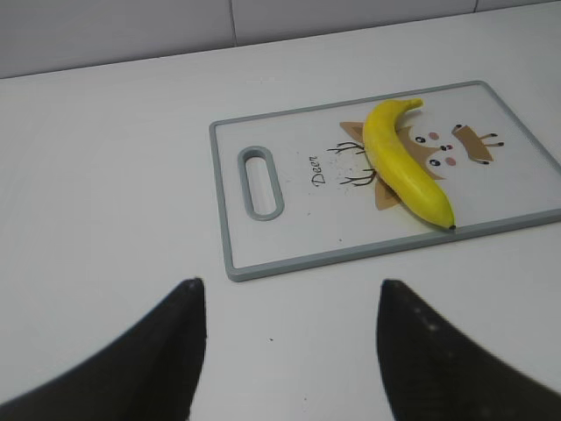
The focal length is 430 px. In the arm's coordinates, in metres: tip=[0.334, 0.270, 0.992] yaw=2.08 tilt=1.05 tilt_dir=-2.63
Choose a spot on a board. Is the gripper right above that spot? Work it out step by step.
Board: at (289, 238)
Spot straight below the gripper: below the picture
Gap right in the picture ≈ 0.003 m
Gap up in the picture ≈ 0.187 m
Picture right, in the arm's axes = (cos(yaw), sin(yaw)) = (cos(2.08), sin(2.08)) = (-0.487, 0.873)
Picture up, in the arm's axes = (-sin(yaw), cos(yaw)) = (-0.873, -0.487)
Move = gap right × picture right + gap up × picture up = 0.003 × (-0.487, 0.873) + 0.187 × (-0.873, -0.487) = (-0.165, -0.088) m
Goal = tip + move = (0.334, 0.270) + (-0.165, -0.088) = (0.169, 0.182) m
Length of the move = √((-0.165)² + (-0.088)²) = 0.187 m
Lined up (within 0.02 m)? 0.187 ≥ 0.02, so no
